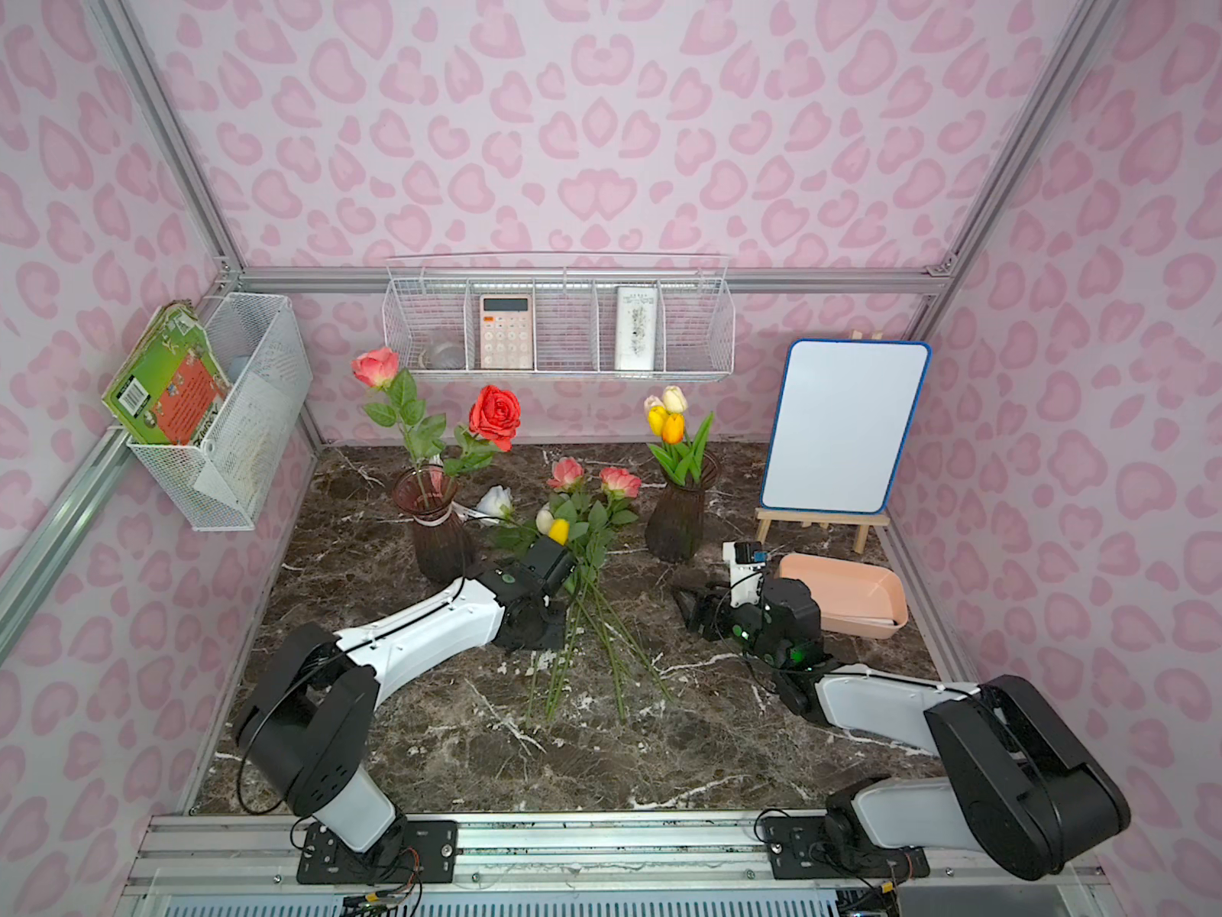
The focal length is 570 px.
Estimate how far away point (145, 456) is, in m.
0.705
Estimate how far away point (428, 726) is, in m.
0.859
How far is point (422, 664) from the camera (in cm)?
52.7
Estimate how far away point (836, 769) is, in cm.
81.5
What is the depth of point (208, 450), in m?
0.697
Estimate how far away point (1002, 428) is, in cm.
89.9
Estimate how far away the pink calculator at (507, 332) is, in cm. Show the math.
Edges: (507, 293), (507, 370)
Real size: about 12.7 cm
Size in pixels = 370 - 293 = 77 px
Distance from the camera = focal length * real size / size in pixels = 570 * 12.7 / 77 = 94.0 cm
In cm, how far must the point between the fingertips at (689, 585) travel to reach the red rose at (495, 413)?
41.3
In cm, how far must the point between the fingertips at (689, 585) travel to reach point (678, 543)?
11.2
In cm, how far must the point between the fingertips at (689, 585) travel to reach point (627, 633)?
13.6
